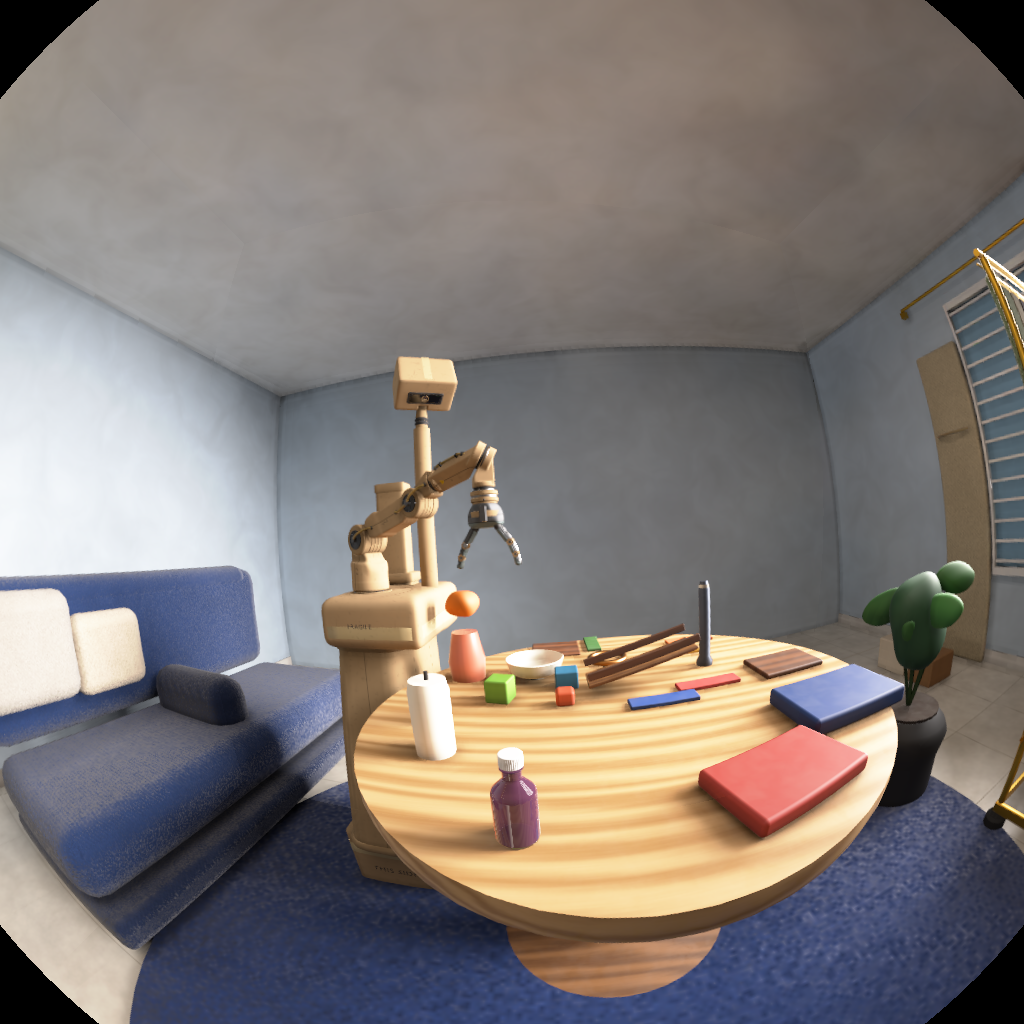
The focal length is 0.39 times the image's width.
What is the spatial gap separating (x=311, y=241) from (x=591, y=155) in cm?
149.8

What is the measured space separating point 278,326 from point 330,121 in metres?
1.779

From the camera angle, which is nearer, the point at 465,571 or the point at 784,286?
the point at 784,286

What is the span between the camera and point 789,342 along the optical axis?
297.4 cm

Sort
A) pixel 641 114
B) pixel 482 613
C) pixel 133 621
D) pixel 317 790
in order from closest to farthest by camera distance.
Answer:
pixel 641 114 → pixel 133 621 → pixel 317 790 → pixel 482 613

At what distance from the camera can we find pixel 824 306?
2.248 metres

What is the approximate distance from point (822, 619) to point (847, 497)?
1212 mm

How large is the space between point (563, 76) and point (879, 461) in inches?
138.23

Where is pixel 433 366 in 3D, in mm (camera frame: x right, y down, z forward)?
(-240, -444, 1140)

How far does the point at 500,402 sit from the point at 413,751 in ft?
10.196

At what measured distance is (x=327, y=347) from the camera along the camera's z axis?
282.9 cm

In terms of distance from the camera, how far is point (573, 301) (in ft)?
8.413

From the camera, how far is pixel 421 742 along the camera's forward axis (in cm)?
57.0

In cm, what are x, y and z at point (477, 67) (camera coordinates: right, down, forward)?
(-12.4, -160.2, 77.0)

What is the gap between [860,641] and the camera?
2.299 m

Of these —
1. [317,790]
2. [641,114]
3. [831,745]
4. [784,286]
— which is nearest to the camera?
[831,745]

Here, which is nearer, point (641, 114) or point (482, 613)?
point (641, 114)

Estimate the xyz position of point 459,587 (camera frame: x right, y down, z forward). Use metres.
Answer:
(-0.446, 0.641, 3.309)

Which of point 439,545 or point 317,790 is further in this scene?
point 439,545

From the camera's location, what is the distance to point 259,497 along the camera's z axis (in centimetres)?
325.4

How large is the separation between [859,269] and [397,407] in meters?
3.211

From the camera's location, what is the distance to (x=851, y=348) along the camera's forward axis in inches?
95.38

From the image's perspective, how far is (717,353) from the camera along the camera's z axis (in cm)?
322.8
